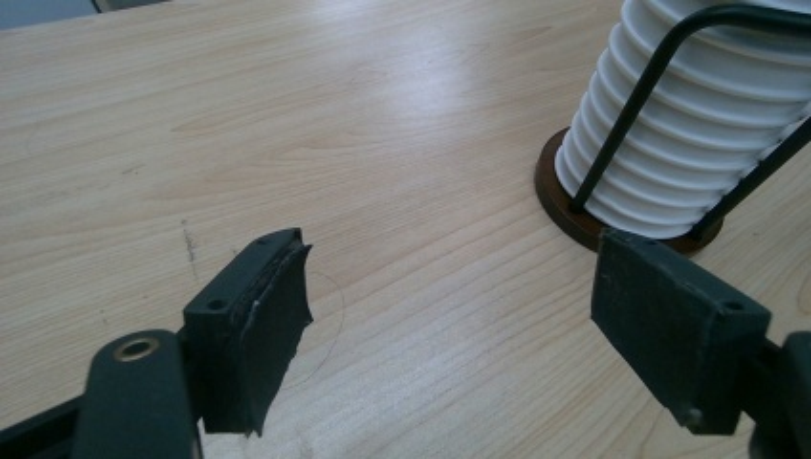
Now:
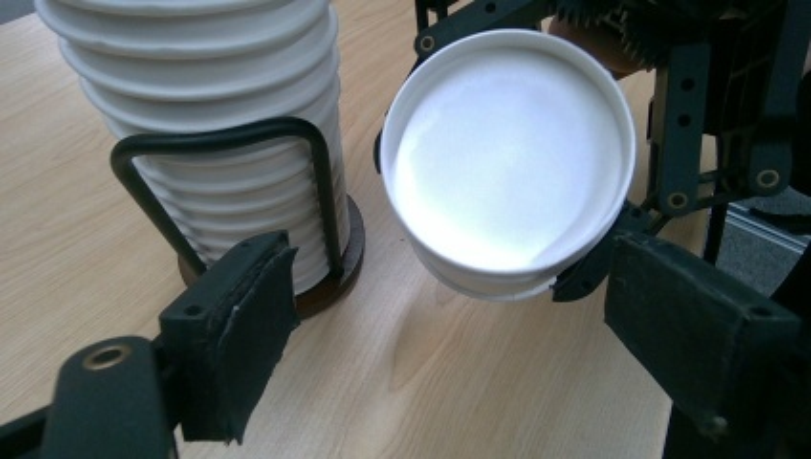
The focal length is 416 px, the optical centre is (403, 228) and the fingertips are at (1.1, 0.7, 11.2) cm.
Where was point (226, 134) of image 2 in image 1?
out of view
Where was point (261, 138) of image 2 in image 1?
out of view
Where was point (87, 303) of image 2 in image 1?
[452, 177]
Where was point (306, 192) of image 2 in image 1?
[780, 129]
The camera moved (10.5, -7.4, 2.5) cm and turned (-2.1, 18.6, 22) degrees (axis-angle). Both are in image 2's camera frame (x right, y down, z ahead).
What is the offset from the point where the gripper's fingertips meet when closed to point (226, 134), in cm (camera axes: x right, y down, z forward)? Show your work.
Match in image 1: out of view, so can't triangulate
Depth: about 12.8 cm
Right of the camera = (x - centre x) * depth / focal length = (226 - 403) * 12.8 / 416 = -5.4 cm
Down from the camera = (y - centre y) * depth / focal length = (134 - 228) * 12.8 / 416 = -2.9 cm
Offset = (right, down, depth) - fingertips = (-5.4, -2.9, 12.8) - (1.1, 0.7, 11.2) = (-6.5, -3.6, 1.6) cm
Would closing now pinch that exact spot? no
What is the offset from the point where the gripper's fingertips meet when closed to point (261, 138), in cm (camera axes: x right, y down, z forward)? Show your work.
Match in image 1: out of view, so can't triangulate
Depth: about 13.2 cm
Right of the camera = (x - centre x) * depth / focal length = (261 - 403) * 13.2 / 416 = -4.5 cm
Down from the camera = (y - centre y) * depth / focal length = (138 - 228) * 13.2 / 416 = -2.9 cm
Offset = (right, down, depth) - fingertips = (-4.5, -2.9, 13.2) - (1.1, 0.7, 11.2) = (-5.6, -3.6, 2.0) cm
Would closing now pinch that exact spot? no
